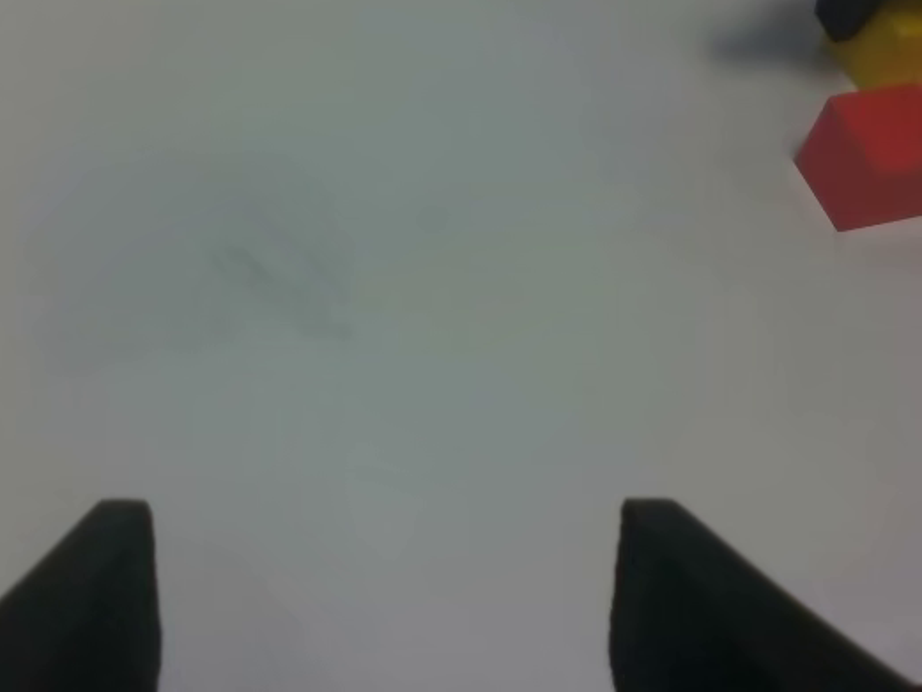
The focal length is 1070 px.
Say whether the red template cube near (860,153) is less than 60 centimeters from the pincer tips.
Yes.

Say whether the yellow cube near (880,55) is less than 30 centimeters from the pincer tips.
No.

